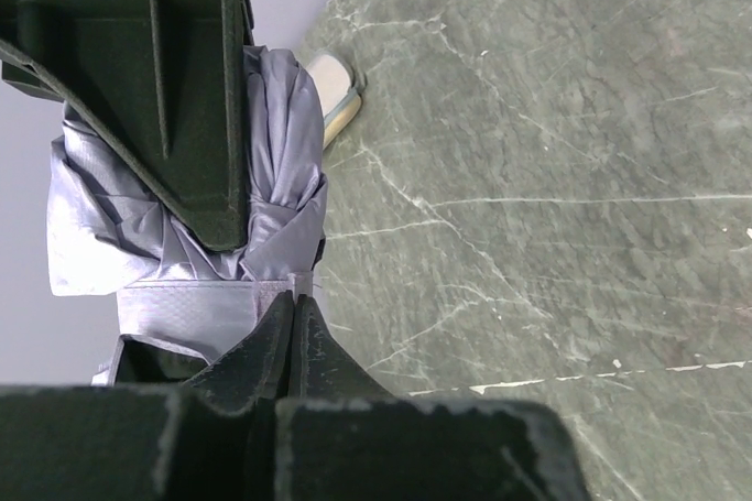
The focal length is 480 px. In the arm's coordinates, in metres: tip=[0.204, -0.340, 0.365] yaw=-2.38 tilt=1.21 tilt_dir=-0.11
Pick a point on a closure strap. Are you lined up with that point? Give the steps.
Closure strap: pixel (185, 313)
Where the gripper would land if lowered vertically: (744, 256)
Error right in the picture ≈ -0.015 m
Error up in the picture ≈ -0.002 m
Picture right, in the arm's axes = (cos(yaw), sin(yaw)) = (cos(-2.38), sin(-2.38)) = (-0.724, -0.690)
Picture up, in the arm's axes = (-sin(yaw), cos(yaw)) = (0.690, -0.724)
Move = error right × picture right + error up × picture up = -0.015 × (-0.724, -0.690) + (-0.002) × (0.690, -0.724) = (0.009, 0.012) m
New position = tip + move = (0.204, -0.340) + (0.009, 0.012) = (0.213, -0.328) m
Distance to move = √(0.009² + 0.012²) = 0.015 m
Lined up (within 0.02 m)? 0.015 < 0.02, so yes
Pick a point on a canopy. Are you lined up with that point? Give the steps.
Canopy: pixel (289, 146)
Where the gripper would land if lowered vertically: (744, 256)
Error right in the picture ≈ -0.012 m
Error up in the picture ≈ 0.050 m
Picture right, in the arm's axes = (cos(yaw), sin(yaw)) = (cos(-2.38), sin(-2.38)) = (-0.724, -0.690)
Picture up, in the arm's axes = (-sin(yaw), cos(yaw)) = (0.690, -0.724)
Move = error right × picture right + error up × picture up = -0.012 × (-0.724, -0.690) + 0.050 × (0.690, -0.724) = (0.043, -0.028) m
New position = tip + move = (0.204, -0.340) + (0.043, -0.028) = (0.247, -0.368) m
Distance to move = √(0.043² + (-0.028)²) = 0.051 m
Lined up (within 0.02 m)? 0.051 ≥ 0.02, so no
